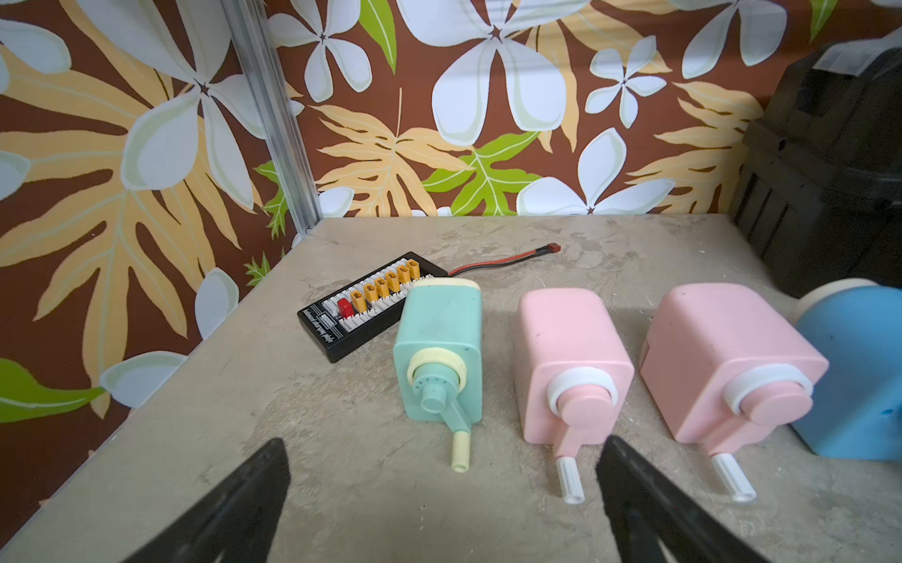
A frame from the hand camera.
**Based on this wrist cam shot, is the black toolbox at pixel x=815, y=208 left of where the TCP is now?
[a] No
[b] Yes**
a

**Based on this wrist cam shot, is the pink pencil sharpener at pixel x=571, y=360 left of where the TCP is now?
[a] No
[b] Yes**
a

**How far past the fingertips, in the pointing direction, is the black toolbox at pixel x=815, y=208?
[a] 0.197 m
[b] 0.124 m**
a

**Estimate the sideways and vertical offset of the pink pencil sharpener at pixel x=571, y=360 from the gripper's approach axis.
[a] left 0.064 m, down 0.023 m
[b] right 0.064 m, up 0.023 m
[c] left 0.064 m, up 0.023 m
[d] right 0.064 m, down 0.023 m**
d

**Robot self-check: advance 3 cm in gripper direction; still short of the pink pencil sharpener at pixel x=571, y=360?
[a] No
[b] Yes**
b

